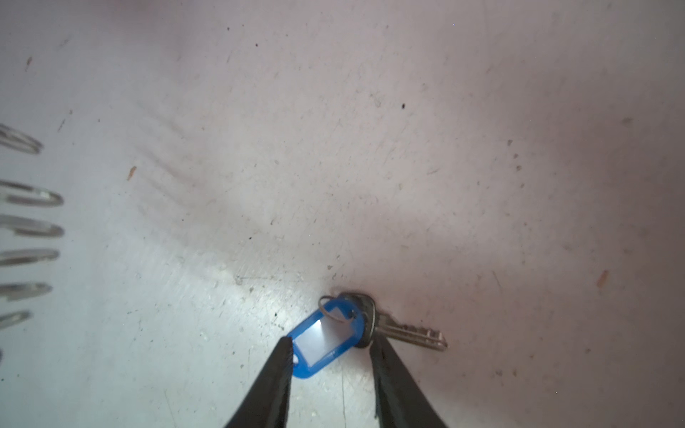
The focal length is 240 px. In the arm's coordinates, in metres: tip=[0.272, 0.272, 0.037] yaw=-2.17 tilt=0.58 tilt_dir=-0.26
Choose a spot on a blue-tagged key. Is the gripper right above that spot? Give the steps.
Blue-tagged key: pixel (326, 333)
Spot straight below the gripper: (336, 325)
Offset right in the picture ≈ -0.005 m
Offset up in the picture ≈ -0.005 m
Picture right, in the arm's axes = (cos(yaw), sin(yaw)) = (cos(-2.17), sin(-2.17)) = (-0.564, -0.826)
Picture up, in the arm's axes = (-sin(yaw), cos(yaw)) = (0.826, -0.564)
Move = offset right × picture right + offset up × picture up = -0.005 × (-0.564, -0.826) + (-0.005) × (0.826, -0.564) = (-0.001, 0.007) m
New position = tip + move = (0.272, 0.272) + (-0.001, 0.007) = (0.271, 0.279) m
Distance to move = √((-0.001)² + 0.007²) = 0.007 m
Lined up (within 0.02 m)? 0.007 < 0.02, so yes
